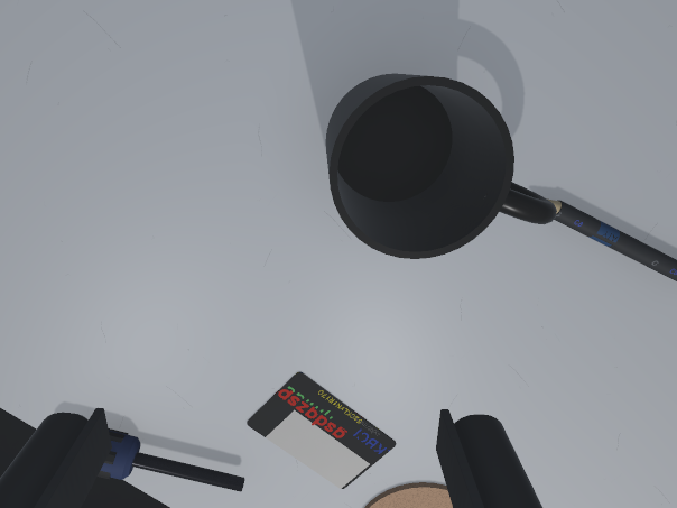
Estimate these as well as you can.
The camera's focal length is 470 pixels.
What left/right and up/down correction puts the card @ (x=321, y=431) dead ahead of the jaws (inches)?
Go 0.5 in to the right and 5.9 in down.
In 3D, how far are the fingertips from the mug @ (x=423, y=166) (inches)?
The mug @ (x=423, y=166) is 6.7 in away.
What distance lies between the screwdriver @ (x=131, y=456) and the tips of the gripper (inches)?
roughly 9.0 in
What's the approach-axis offset to the pen @ (x=614, y=239) from the fingertips (inches)?
Still 5.9 in.
Could you work out how far sideways the hand has to go to line up with the pen @ (x=614, y=239) (inches)?
About 6.6 in to the right, I think.
L/R offset to the point at (x=479, y=345) from the tips (inches)?
It comes to 4.2 in to the right.
Forward gap along the approach axis between gripper tips and the card @ (x=321, y=431) (inches)?
6.1 in more.
